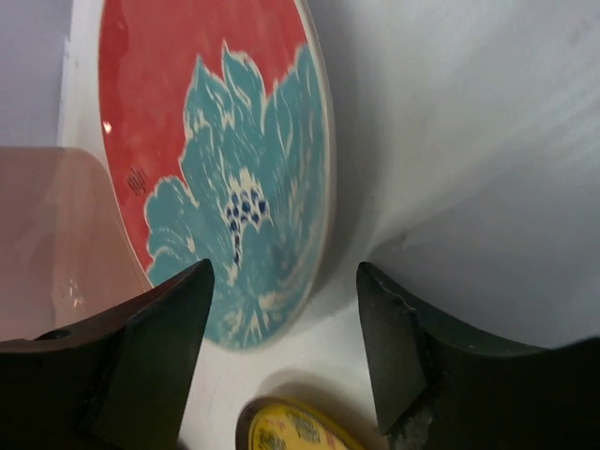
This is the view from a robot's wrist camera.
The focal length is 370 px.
Q1. Need the farther of the spot at pixel [232, 304] and the spot at pixel [39, 31] from the camera.
(a) the spot at pixel [39, 31]
(b) the spot at pixel [232, 304]
A1. (a) the spot at pixel [39, 31]

Q2. Given the spot at pixel [123, 122] and the spot at pixel [301, 99], return the one closer to the camera.
(a) the spot at pixel [301, 99]
(b) the spot at pixel [123, 122]
A2. (a) the spot at pixel [301, 99]

Q3. How far is the spot at pixel [36, 314] from me, looking through this camera?
(a) 0.252 m
(b) 2.154 m
(c) 0.516 m
(d) 1.054 m
A3. (a) 0.252 m

